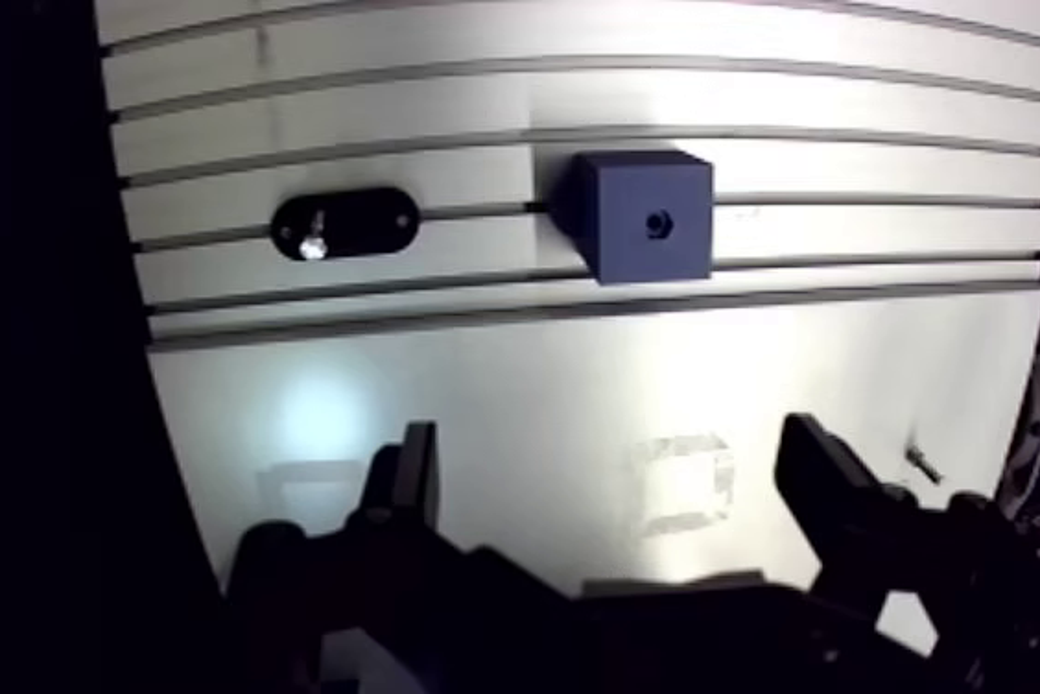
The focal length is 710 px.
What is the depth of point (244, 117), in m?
0.446
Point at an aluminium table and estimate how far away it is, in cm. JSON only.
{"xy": [502, 425], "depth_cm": 53.8}
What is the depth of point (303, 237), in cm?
46.9
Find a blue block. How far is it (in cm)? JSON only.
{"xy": [640, 218], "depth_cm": 41.9}
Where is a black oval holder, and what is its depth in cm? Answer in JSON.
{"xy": [347, 224], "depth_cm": 46.7}
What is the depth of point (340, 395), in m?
0.520
